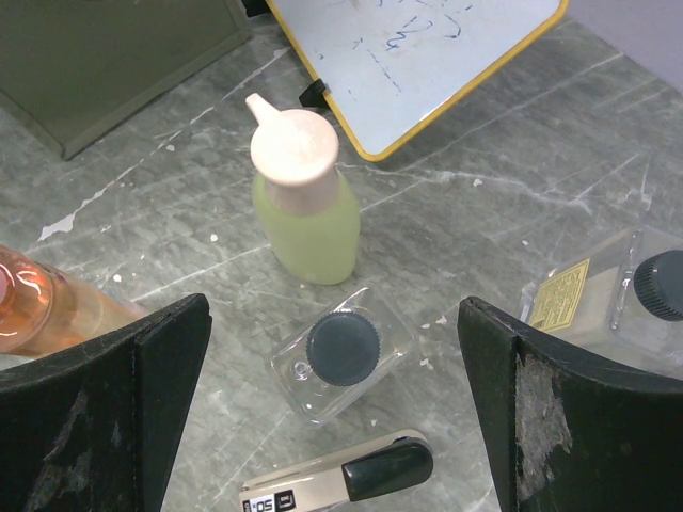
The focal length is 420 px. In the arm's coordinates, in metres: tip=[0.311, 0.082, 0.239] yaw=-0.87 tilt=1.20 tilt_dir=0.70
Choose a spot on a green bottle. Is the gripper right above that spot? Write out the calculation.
Green bottle: pixel (304, 202)
Spot straight below the gripper: (341, 323)
Offset right in the image: about -0.022 m
Offset up in the image: about 0.073 m
Image right, in the arm's axes = (cos(yaw), sin(yaw)) = (cos(-0.87), sin(-0.87)) = (0.645, -0.764)
Image up, in the arm's axes = (-sin(yaw), cos(yaw)) = (0.764, 0.645)
Move = offset right * image right + offset up * image up = -0.022 * (0.645, -0.764) + 0.073 * (0.764, 0.645) = (0.042, 0.064) m
Target = tip + move = (0.311, 0.082) + (0.042, 0.064) = (0.353, 0.146) m
Length of the move = sqrt(0.042^2 + 0.064^2) = 0.077 m
Lined up (within 0.02 m)? 0.077 >= 0.02, so no
